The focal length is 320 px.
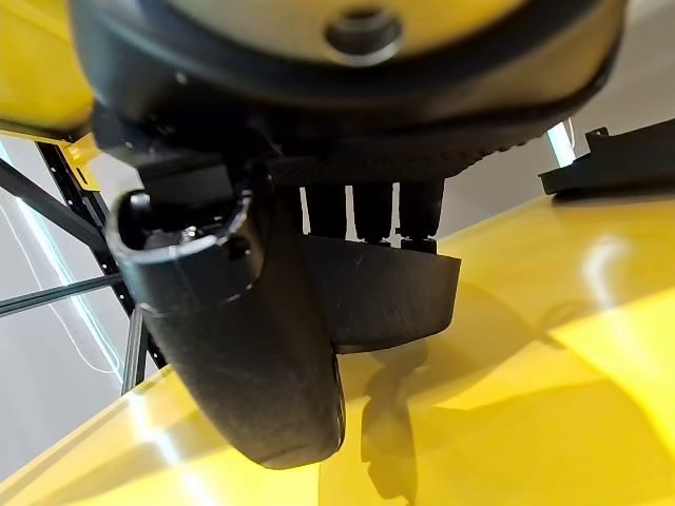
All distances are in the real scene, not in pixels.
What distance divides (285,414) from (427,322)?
6.1 cm

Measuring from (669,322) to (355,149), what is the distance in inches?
4.66

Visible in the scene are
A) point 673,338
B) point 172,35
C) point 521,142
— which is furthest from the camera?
point 673,338

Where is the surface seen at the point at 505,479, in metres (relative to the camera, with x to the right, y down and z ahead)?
(0.042, 0.054, 0.080)

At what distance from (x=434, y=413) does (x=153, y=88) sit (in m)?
0.118

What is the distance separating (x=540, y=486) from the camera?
74 mm

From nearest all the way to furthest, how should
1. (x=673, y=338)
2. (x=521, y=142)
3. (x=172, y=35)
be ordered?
(x=172, y=35) → (x=521, y=142) → (x=673, y=338)

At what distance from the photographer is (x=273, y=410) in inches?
2.37

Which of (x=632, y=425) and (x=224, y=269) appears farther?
(x=632, y=425)

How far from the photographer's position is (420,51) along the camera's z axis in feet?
0.148

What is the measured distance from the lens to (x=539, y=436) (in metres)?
0.086

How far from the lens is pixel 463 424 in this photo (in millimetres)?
102

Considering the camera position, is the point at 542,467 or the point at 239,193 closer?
the point at 239,193

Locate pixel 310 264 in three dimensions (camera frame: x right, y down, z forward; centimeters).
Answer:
(-0.6, 0.0, 7.4)

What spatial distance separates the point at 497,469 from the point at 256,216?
88 mm

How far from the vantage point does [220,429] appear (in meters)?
0.063

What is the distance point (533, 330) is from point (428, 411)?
2.24 inches

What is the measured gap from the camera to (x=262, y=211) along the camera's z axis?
0.173 ft

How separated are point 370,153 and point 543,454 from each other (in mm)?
86

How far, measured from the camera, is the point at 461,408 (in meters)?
0.109

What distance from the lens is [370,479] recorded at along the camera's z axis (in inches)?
3.88

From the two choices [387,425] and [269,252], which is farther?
[387,425]

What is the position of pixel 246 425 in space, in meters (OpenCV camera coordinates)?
(-0.017, 0.031, 0.061)
